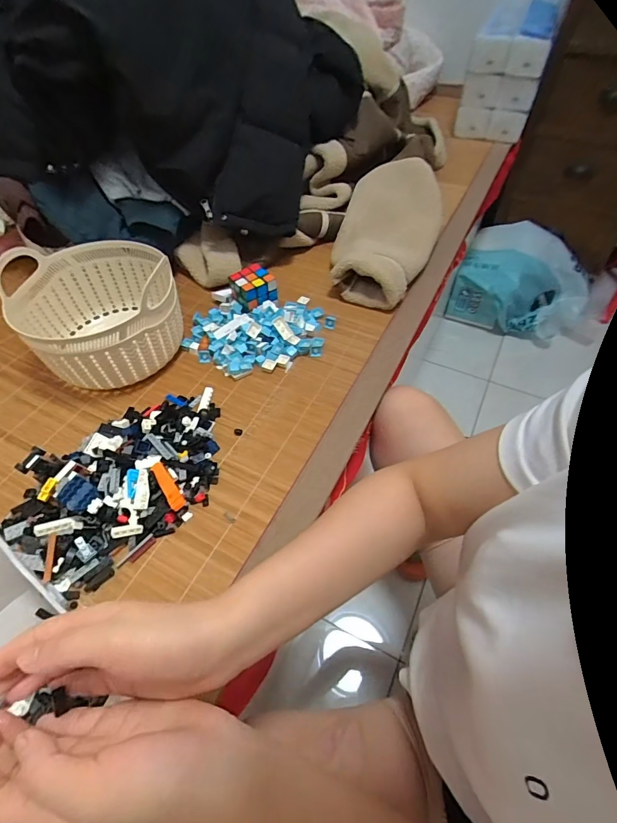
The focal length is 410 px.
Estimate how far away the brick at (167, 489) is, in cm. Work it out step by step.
Opposite edges: (155, 462), (181, 509)
Actual size ≈ 6.4 cm
Size in pixels = √((181 - 155)² + (509 - 462)²) = 54 px
Depth = focal length · actual size / size in pixels = 410 · 6.4 / 54 = 48.6 cm
